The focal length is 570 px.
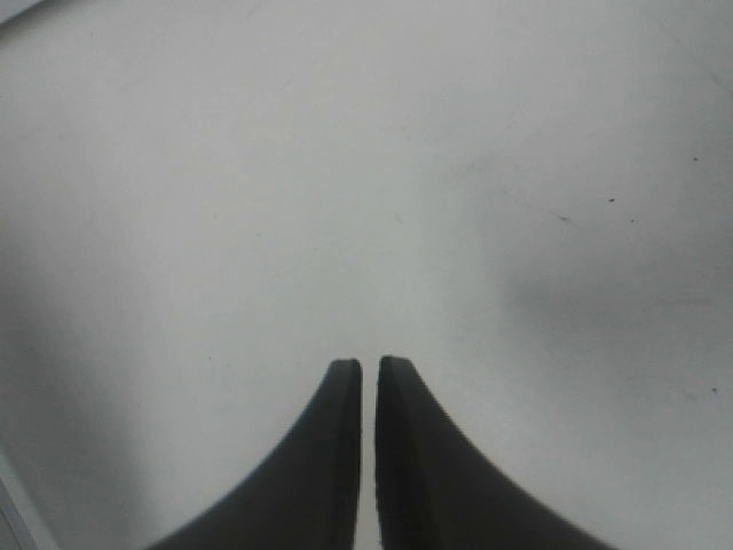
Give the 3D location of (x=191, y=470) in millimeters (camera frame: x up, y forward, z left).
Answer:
(-92, 247, 75)

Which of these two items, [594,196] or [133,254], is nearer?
[594,196]

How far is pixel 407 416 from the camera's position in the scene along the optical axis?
3.62 inches

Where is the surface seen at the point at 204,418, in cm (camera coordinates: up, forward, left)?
(-7.0, 24.4, 6.9)

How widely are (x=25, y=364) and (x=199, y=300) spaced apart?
0.368ft

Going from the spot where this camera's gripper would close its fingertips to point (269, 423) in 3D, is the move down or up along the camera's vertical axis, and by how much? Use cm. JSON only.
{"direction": "down", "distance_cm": 3.7}

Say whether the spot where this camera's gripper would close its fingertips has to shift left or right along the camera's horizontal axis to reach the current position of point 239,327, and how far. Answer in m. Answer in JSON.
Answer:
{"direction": "left", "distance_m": 0.052}

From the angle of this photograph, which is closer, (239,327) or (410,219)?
(410,219)

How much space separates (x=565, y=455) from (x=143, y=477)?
0.181 meters

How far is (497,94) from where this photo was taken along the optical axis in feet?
0.638

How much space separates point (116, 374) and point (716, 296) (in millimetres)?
240

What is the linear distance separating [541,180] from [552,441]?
86mm

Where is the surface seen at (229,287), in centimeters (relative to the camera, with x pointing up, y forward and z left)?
(-1.4, 23.7, 5.7)

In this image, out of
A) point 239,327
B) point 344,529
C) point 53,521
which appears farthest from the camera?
point 53,521

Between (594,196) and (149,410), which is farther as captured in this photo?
(149,410)

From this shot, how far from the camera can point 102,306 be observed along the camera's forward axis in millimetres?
266

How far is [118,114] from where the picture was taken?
26.0 cm

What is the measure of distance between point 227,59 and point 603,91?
14.5 cm

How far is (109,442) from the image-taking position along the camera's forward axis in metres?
0.265

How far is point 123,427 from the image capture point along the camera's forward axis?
0.262 m

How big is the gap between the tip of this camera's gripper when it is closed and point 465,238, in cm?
9.4

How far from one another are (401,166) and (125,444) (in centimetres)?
17.7

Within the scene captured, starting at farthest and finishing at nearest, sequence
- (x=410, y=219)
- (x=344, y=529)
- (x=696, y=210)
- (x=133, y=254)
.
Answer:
(x=133, y=254) > (x=410, y=219) > (x=696, y=210) > (x=344, y=529)

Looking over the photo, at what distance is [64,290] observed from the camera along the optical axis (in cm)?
27.5

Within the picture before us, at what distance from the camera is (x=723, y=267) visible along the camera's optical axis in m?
0.170

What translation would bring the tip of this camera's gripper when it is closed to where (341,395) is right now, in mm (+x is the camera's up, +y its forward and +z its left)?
(7, -22, 4)

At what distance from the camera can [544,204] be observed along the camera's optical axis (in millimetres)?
189
